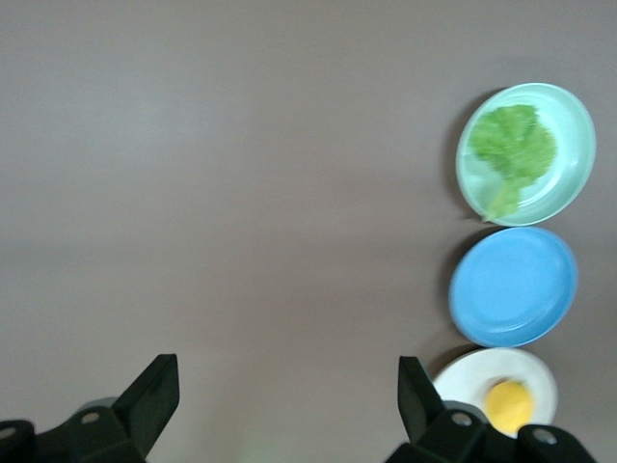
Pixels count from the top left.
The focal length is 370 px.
Query: Out of the surface at <254, 374> and the surface at <294, 59>, which one is the farther away?
Result: The surface at <254, 374>, I'd say.
Query: Out of the lettuce at <517, 146> and the beige-pink plate at <462, 371>, which one is the farther away?
Result: The beige-pink plate, I'd say.
Query: I want to know how far the lemon at <507, 403> is from the camera.
Result: Close to 597 mm.
Query: How far is the green plate at <578, 169> from me, looking through this camera?
Result: Close to 541 mm.
Query: camera to the surface at <209, 130> distance pls
Result: Approximately 508 mm.
Query: So how far away from us is the surface at <240, 328> in this picture?
Result: Somewhere near 576 mm.
